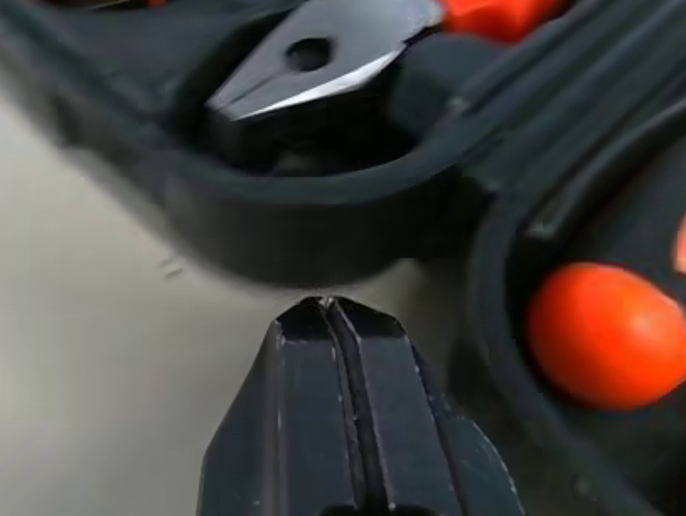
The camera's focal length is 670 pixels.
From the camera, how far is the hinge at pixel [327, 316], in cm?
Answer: 9 cm
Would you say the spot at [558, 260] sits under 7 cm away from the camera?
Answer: No
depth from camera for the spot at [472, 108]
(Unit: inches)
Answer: 4 in
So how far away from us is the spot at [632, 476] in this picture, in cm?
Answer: 10 cm
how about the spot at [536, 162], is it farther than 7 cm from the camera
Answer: Yes
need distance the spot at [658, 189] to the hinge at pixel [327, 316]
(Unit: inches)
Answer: 2 in
